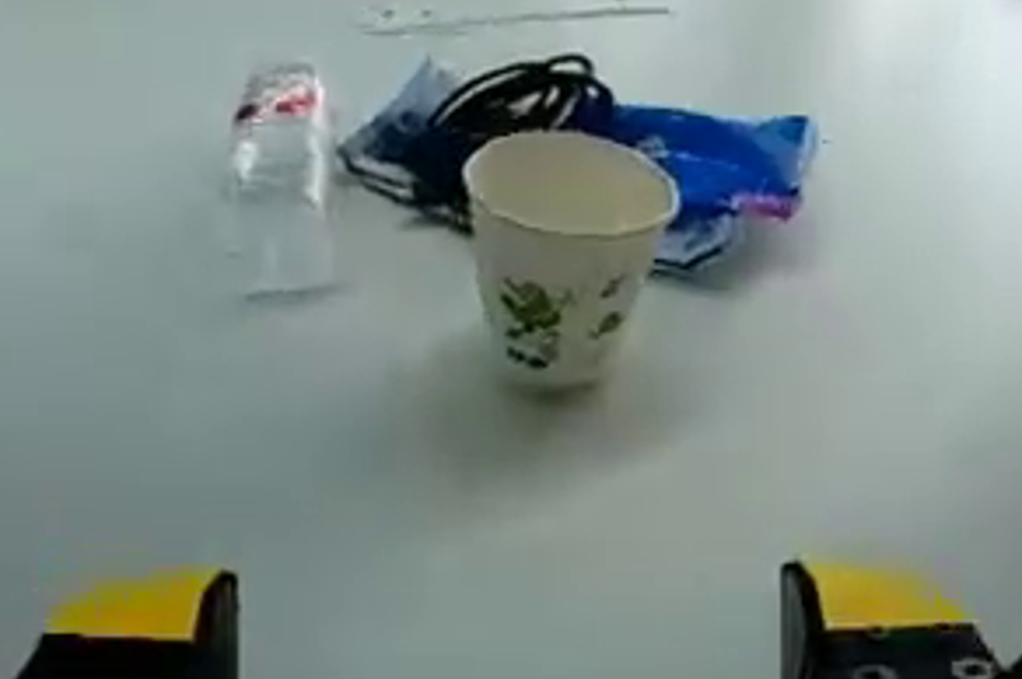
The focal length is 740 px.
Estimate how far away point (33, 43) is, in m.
0.55
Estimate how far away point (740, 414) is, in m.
0.28
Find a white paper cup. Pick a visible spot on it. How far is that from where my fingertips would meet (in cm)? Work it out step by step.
Where the fingertips would meet: at (494, 532), depth ≈ 12.4 cm
White paper cup: at (568, 204), depth ≈ 28.9 cm
Forward = object depth − fingertip depth = 28.9 − 12.4 = 16.5 cm
Right of the fingertips ≈ 2.6 cm
Down from the fingertips ≈ -6.7 cm
Distance = √(forward² + right² + down²) = √(16.5² + 2.6² + (-6.7)²) = 18.0 cm
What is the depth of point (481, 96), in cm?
41.2
